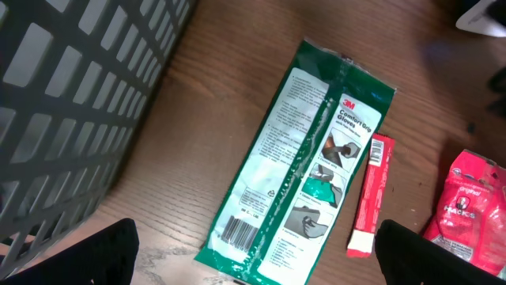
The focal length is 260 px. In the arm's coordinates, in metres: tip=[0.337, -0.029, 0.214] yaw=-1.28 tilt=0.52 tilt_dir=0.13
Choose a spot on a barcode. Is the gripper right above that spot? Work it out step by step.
Barcode: at (239, 233)
Spot straight below the gripper: (237, 181)
Offset right in the picture ≈ 0.005 m
Offset up in the picture ≈ -0.060 m
Picture right, in the arm's axes = (cos(yaw), sin(yaw)) = (cos(-1.28), sin(-1.28)) = (0.287, -0.958)
Picture up, in the arm's axes = (-sin(yaw), cos(yaw)) = (0.958, 0.287)
Move = offset right × picture right + offset up × picture up = 0.005 × (0.287, -0.958) + (-0.060) × (0.958, 0.287) = (-0.056, -0.022) m
Target = tip + move = (0.337, -0.029) + (-0.056, -0.022) = (0.281, -0.051) m
Distance to move = √((-0.056)² + (-0.022)²) = 0.060 m
Lined up (within 0.02 m)? 0.060 ≥ 0.02, so no
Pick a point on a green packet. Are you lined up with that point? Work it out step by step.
Green packet: at (273, 222)
Spot straight below the gripper: (237, 181)
Offset right in the picture ≈ 0.044 m
Offset up in the picture ≈ -0.049 m
Picture right, in the arm's axes = (cos(yaw), sin(yaw)) = (cos(-1.28), sin(-1.28)) = (0.287, -0.958)
Picture up, in the arm's axes = (-sin(yaw), cos(yaw)) = (0.958, 0.287)
Move = offset right × picture right + offset up × picture up = 0.044 × (0.287, -0.958) + (-0.049) × (0.958, 0.287) = (-0.034, -0.056) m
Target = tip + move = (0.337, -0.029) + (-0.034, -0.056) = (0.303, -0.085) m
Distance to move = √((-0.034)² + (-0.056)²) = 0.066 m
Lined up (within 0.02 m)? 0.066 ≥ 0.02, so no
